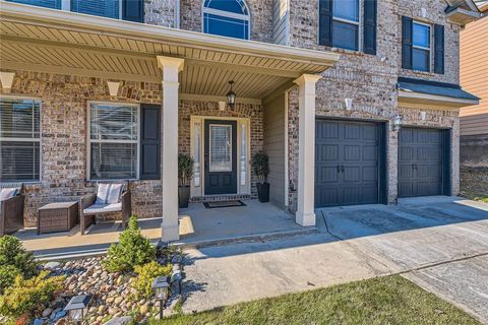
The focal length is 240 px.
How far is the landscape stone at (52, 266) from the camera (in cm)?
316.9
